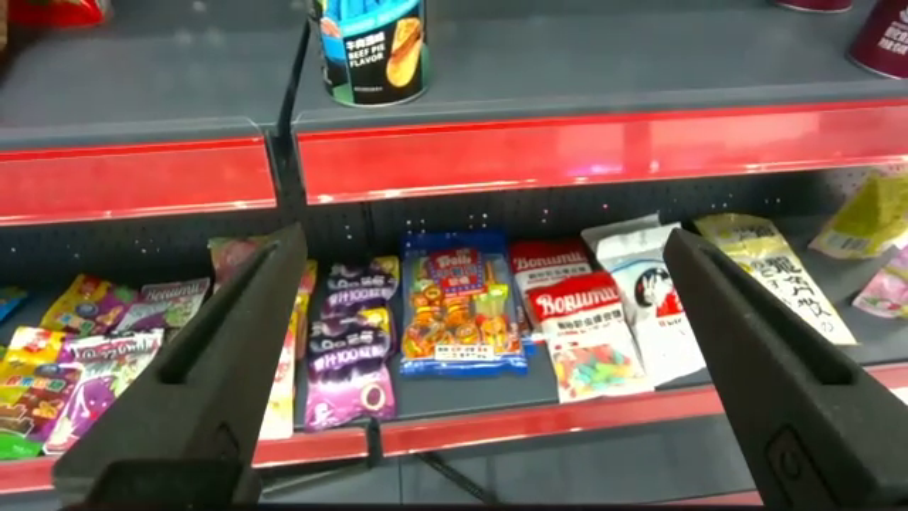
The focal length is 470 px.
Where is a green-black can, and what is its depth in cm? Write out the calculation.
Location: (371, 50)
Edges: (324, 53), (423, 53)
Span in pixels = 423 - 324 = 99 px
True span ≈ 5.5 cm
Depth = focal length * true span / span in pixels = 470 * 5.5 / 99 = 26.1 cm
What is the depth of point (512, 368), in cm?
59.4
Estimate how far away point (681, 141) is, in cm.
27.6
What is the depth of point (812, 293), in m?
0.675
